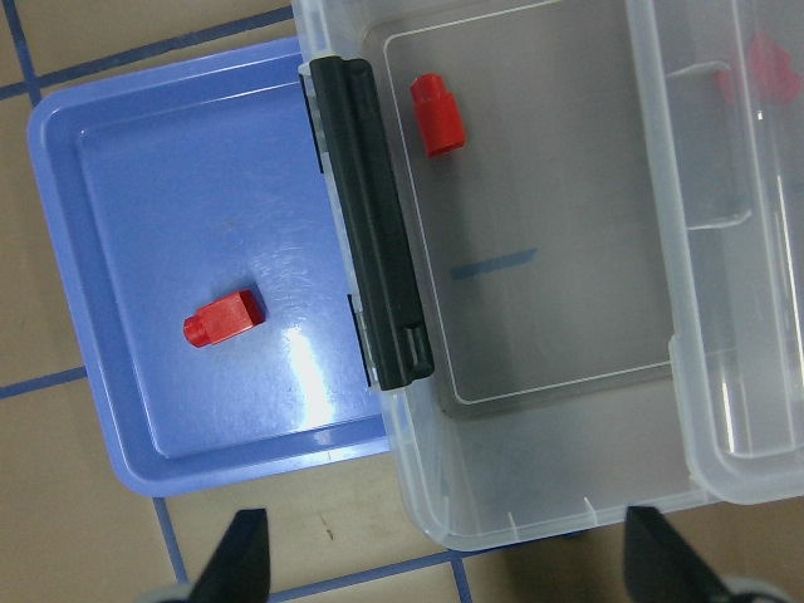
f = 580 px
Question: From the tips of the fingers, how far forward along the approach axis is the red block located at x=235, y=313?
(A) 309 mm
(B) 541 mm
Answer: A

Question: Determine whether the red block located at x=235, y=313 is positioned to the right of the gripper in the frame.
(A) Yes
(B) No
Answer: B

